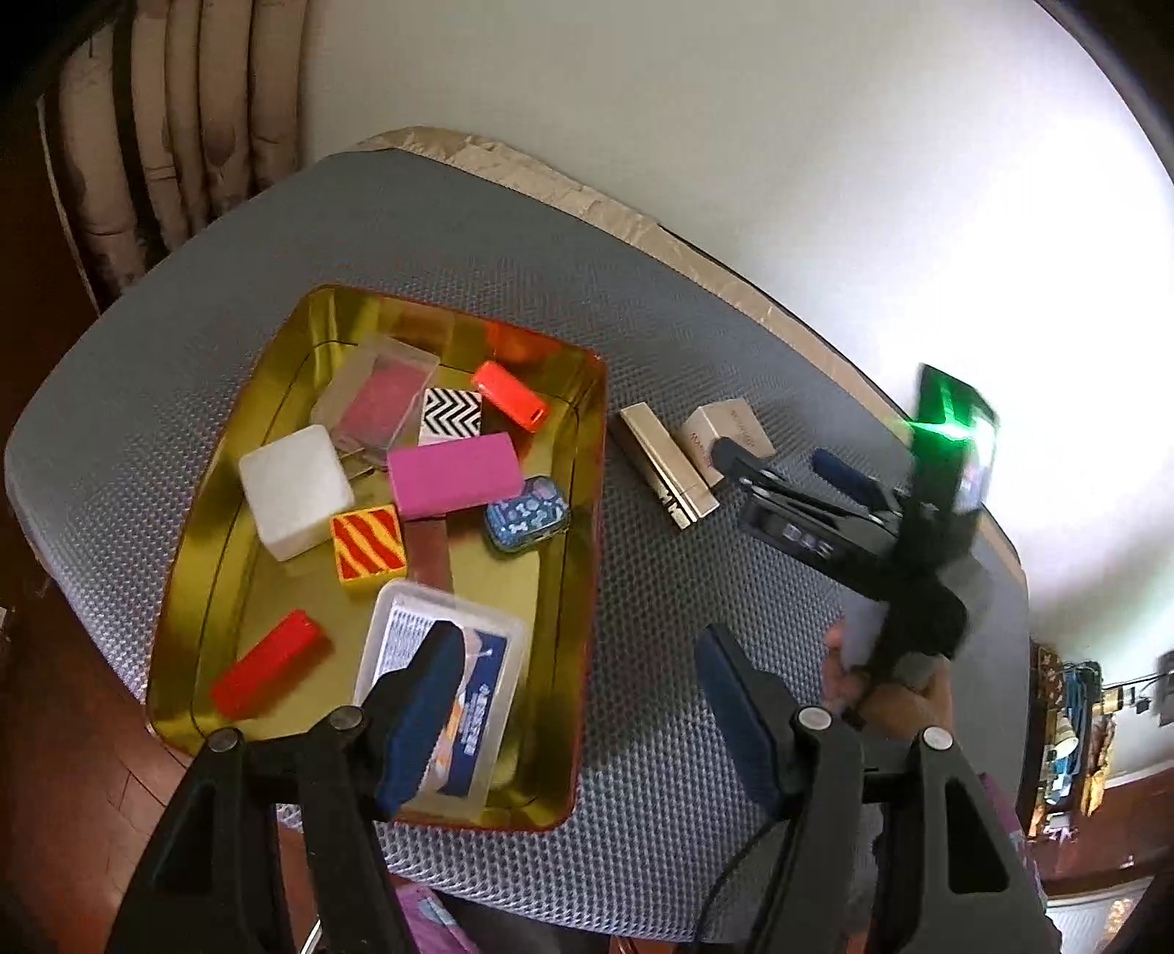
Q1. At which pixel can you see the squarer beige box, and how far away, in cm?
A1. <739, 420>, 27 centimeters

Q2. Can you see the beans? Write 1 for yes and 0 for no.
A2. 0

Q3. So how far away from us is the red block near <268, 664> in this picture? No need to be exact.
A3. 14 centimeters

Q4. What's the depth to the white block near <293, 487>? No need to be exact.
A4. 17 centimeters

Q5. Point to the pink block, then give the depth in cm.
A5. <454, 472>, 20 centimeters

